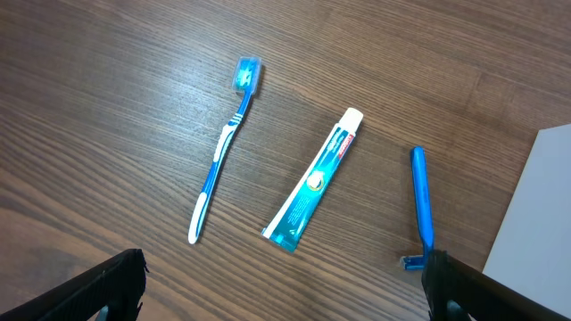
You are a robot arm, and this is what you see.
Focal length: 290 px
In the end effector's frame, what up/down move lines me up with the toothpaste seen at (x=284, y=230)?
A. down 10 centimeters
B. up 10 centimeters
A. down 10 centimeters
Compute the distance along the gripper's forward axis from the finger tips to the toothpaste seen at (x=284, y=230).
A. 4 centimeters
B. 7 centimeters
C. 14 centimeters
C. 14 centimeters
